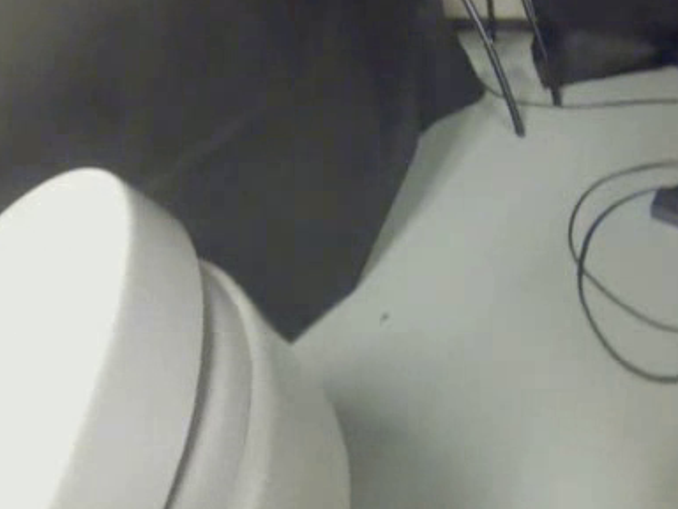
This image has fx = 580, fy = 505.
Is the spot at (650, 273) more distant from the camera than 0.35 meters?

Yes

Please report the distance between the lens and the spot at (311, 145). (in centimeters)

73.5

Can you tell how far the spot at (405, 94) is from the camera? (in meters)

0.843

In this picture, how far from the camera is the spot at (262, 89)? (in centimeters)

67.0

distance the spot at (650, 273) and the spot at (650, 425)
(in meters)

0.201

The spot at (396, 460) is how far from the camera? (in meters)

0.517

